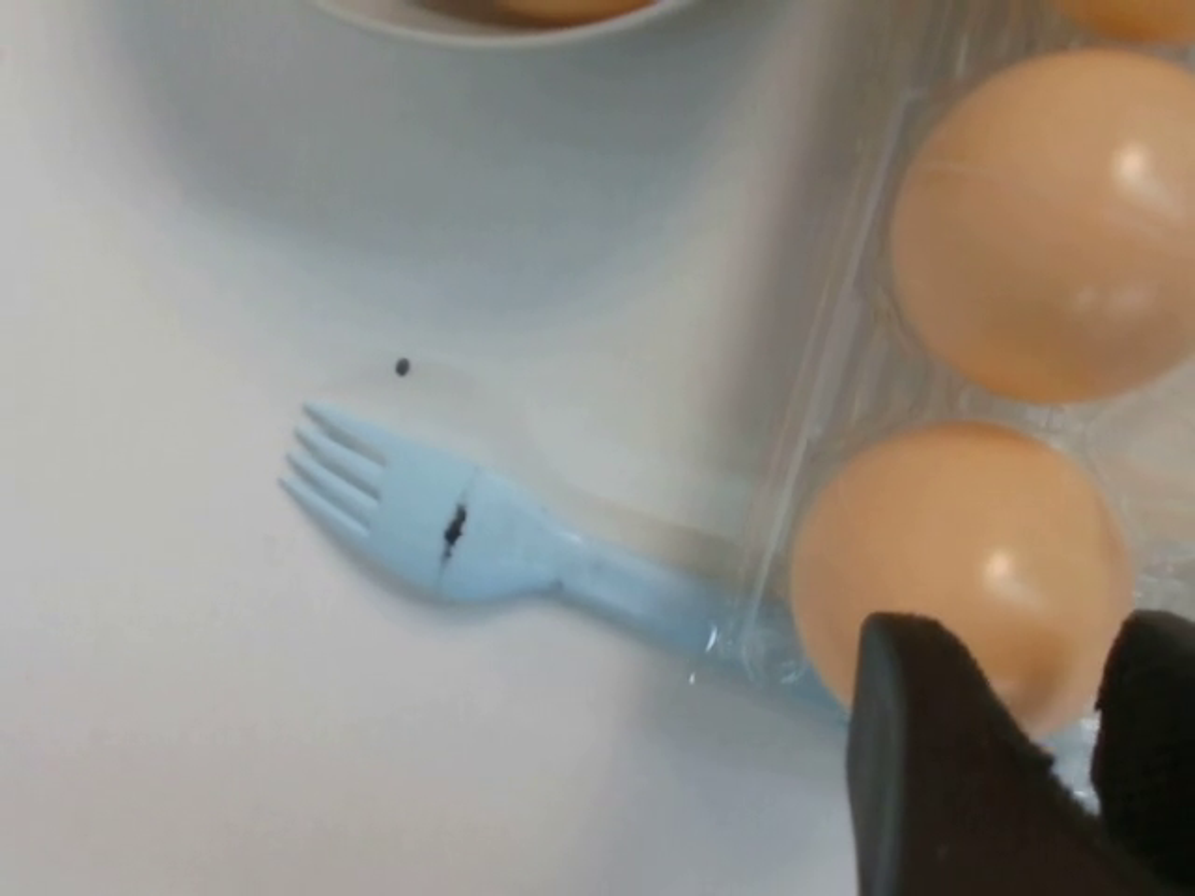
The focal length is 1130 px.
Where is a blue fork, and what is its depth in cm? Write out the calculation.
Position in the image: (454, 531)
Edge pixels: (295, 451), (703, 655)
Size in the image = √((703 − 295)² + (655 − 451)²) = 456 px
True size ≈ 8.8 cm
Depth = focal length × true size / size in the image = 1130 × 8.8 / 456 = 21.8 cm
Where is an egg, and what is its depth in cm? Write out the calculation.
Position in the image: (1042, 234)
Edge pixels: (1041, 56), (1041, 402)
Size in the image = 402 − 56 = 346 px
True size ≈ 4.1 cm
Depth = focal length × true size / size in the image = 1130 × 4.1 / 346 = 13.4 cm
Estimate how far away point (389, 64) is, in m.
0.205
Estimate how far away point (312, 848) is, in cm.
24.0
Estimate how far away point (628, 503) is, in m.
0.208
